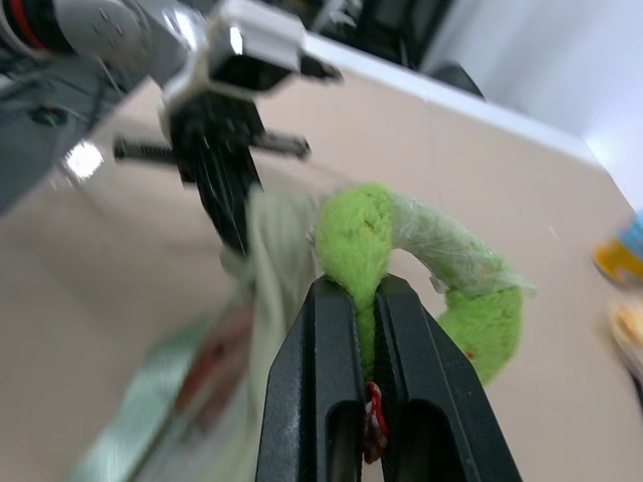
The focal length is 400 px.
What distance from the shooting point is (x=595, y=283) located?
1.577 feet

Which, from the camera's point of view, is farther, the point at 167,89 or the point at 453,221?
the point at 167,89

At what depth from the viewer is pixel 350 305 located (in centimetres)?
7.6

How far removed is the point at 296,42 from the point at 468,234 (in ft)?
0.485

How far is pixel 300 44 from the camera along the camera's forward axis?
8.18 inches

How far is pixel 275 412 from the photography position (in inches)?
2.35

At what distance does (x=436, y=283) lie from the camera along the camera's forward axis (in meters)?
0.124

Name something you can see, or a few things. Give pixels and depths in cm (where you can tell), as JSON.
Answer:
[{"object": "red-and-white string", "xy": [374, 423]}, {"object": "curved lime plush", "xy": [367, 236], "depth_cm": 8.6}]

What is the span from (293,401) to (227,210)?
0.171m

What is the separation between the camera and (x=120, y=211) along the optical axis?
12.83 inches

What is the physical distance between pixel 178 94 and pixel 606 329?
0.477 metres

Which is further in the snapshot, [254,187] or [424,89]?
[424,89]

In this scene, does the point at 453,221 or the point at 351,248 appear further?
the point at 453,221

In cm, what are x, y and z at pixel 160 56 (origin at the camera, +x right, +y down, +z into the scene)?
(-10.6, -12.3, 26.5)

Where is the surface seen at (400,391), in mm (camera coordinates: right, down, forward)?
(13, 24, 62)

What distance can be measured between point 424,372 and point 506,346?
0.184ft

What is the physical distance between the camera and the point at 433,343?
0.068 meters

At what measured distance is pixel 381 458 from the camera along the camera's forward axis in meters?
0.069
